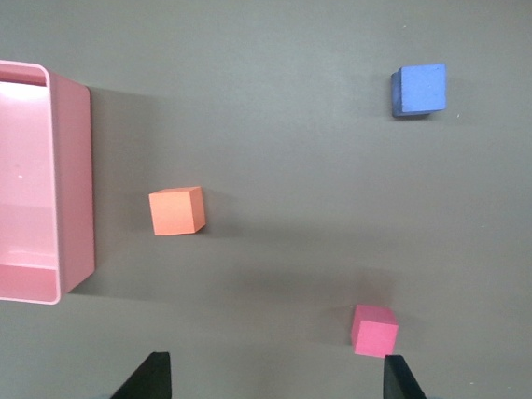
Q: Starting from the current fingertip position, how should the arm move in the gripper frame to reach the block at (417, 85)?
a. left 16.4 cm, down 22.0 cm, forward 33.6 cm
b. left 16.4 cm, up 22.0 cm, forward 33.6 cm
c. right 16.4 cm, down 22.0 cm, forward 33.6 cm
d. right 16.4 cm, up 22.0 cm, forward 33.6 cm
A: d
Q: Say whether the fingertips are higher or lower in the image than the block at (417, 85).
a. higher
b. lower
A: b
